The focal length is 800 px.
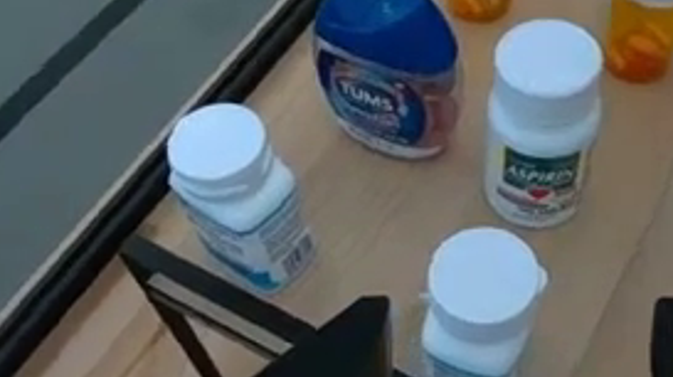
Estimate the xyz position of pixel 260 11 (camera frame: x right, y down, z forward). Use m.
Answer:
(-0.173, -0.420, 1.946)

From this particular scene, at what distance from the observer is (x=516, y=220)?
373 millimetres

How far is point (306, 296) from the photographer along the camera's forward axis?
0.371m

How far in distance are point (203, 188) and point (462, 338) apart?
0.387ft

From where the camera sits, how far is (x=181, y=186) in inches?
13.05

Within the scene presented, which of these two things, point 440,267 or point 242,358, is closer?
point 440,267

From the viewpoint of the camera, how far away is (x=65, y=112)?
183.4 centimetres

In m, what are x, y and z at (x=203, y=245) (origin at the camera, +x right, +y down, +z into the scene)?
(-0.061, 0.027, 0.391)

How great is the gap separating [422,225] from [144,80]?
5.142 ft

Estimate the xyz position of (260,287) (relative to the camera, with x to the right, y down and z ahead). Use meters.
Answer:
(-0.033, 0.045, 0.371)

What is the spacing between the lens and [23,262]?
161.5cm

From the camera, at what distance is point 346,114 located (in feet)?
1.325

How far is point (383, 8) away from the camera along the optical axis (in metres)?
0.347

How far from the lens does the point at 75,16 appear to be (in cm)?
202.0

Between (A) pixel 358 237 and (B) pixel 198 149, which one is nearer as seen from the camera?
(B) pixel 198 149

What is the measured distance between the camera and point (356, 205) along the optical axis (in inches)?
15.62

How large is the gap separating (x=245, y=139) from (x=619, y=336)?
0.968 ft

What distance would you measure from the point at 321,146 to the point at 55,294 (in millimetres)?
230

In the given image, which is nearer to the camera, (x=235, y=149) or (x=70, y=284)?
(x=235, y=149)

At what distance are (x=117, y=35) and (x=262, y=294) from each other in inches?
67.11

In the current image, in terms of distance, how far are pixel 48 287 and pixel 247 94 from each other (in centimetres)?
20.2

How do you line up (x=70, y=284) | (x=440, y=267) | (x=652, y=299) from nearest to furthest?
(x=440, y=267) → (x=652, y=299) → (x=70, y=284)

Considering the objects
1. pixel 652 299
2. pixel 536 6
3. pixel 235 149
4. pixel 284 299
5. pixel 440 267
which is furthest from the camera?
pixel 652 299
